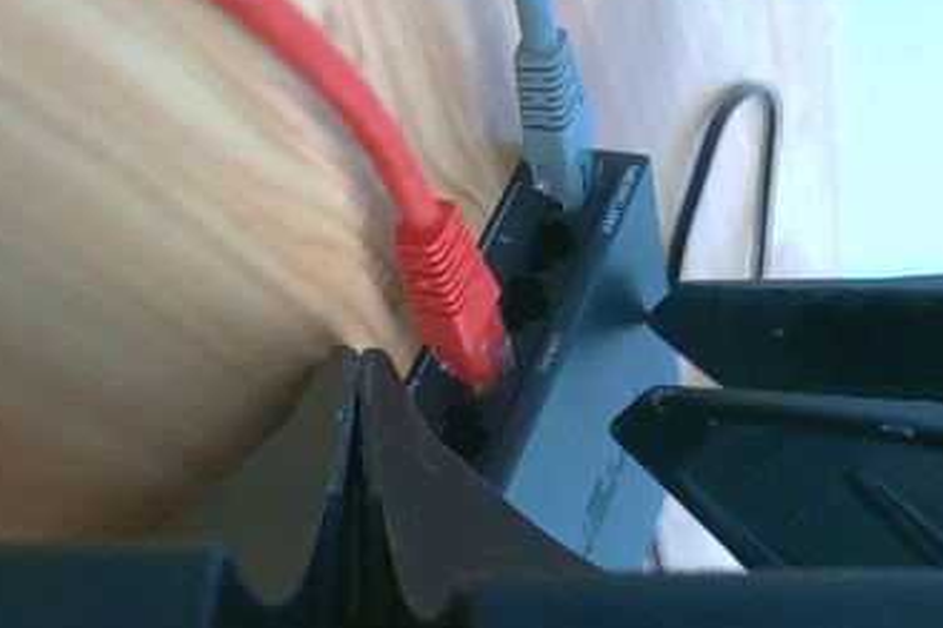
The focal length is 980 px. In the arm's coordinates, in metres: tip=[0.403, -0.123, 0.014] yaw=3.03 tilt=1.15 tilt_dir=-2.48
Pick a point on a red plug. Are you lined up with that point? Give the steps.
Red plug: pixel (448, 296)
Where the gripper would land if it went straight down: (335, 383)
Offset right in the image ≈ 0.008 m
Offset up in the image ≈ 0.014 m
Image right, in the arm's axes = (cos(yaw), sin(yaw)) = (cos(3.03), sin(3.03)) = (-0.994, 0.111)
Image up, in the arm's axes = (-sin(yaw), cos(yaw)) = (-0.111, -0.994)
Move = offset right × image right + offset up × image up = 0.008 × (-0.994, 0.111) + 0.014 × (-0.111, -0.994) = (-0.010, -0.013) m
Target = tip + move = (0.403, -0.123) + (-0.010, -0.013) = (0.393, -0.136) m
Distance to move = √((-0.010)² + (-0.013)²) = 0.016 m
Lined up (within 0.02 m)? 0.016 < 0.02, so yes
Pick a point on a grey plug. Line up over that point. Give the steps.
Grey plug: pixel (549, 106)
Where the gripper would land if it went straight down: (335, 383)
Offset right in the image ≈ 0.041 m
Offset up in the image ≈ 0.042 m
Image right, in the arm's axes = (cos(yaw), sin(yaw)) = (cos(3.03), sin(3.03)) = (-0.994, 0.111)
Image up, in the arm's axes = (-sin(yaw), cos(yaw)) = (-0.111, -0.994)
Move = offset right × image right + offset up × image up = 0.041 × (-0.994, 0.111) + 0.042 × (-0.111, -0.994) = (-0.045, -0.037) m
Target = tip + move = (0.403, -0.123) + (-0.045, -0.037) = (0.358, -0.160) m
Distance to move = √((-0.045)² + (-0.037)²) = 0.058 m
Lined up to begin with (within 0.02 m)? 0.058 ≥ 0.02, so no
